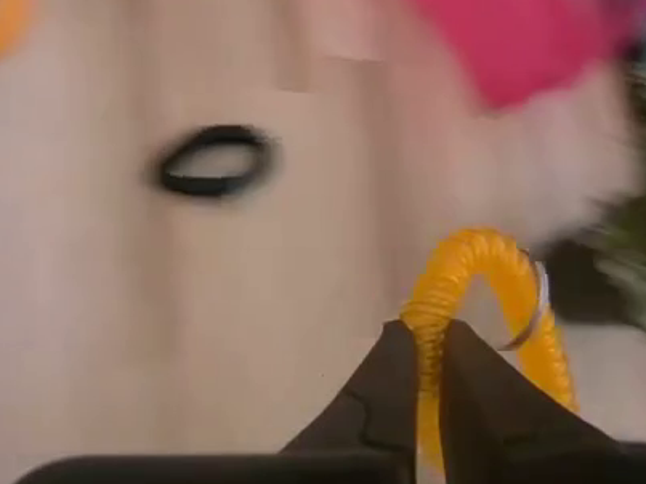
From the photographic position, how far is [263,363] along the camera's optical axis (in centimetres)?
25.4

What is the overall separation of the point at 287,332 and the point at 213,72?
0.141 meters

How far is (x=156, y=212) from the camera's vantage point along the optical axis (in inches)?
9.93

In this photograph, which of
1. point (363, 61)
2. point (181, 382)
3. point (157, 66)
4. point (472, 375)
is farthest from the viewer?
point (363, 61)

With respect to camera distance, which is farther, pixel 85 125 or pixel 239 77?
pixel 239 77

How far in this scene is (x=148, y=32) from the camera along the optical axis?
273 mm

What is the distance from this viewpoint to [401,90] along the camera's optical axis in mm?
329

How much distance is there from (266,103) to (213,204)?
6.6cm

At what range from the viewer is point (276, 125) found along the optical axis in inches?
11.34

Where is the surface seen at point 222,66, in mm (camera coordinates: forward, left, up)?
(284, 53, 93)

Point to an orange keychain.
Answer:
(488, 310)

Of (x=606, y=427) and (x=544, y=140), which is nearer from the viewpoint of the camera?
(x=606, y=427)

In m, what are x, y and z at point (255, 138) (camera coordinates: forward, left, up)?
(0.275, 0.034, 0.053)

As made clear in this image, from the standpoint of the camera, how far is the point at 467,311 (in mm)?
306

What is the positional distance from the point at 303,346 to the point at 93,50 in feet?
0.574

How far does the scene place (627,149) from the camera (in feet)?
1.339

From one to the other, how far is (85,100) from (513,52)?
0.798 feet

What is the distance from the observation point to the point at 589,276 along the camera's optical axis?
31.3cm
